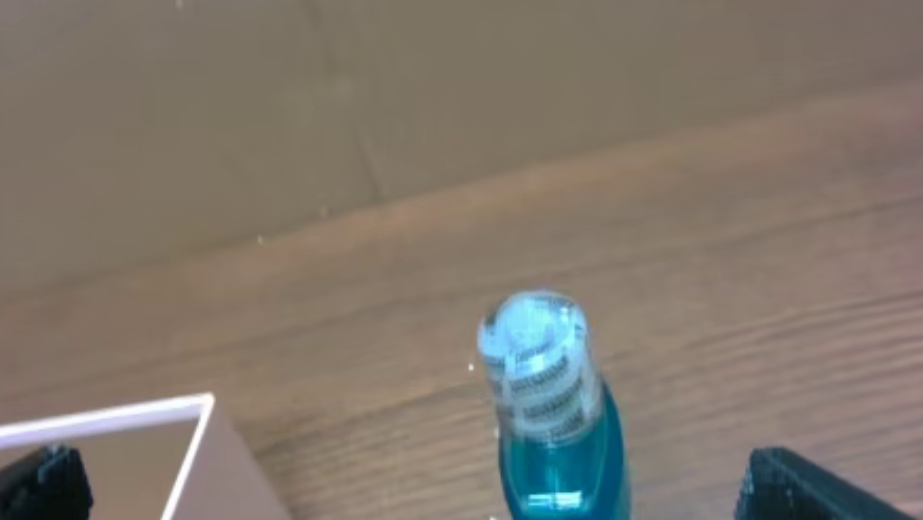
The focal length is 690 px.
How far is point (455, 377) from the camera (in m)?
0.43
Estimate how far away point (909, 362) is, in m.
0.34
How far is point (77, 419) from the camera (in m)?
0.34
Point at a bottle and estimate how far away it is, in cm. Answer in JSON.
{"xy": [562, 447], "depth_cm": 20.1}
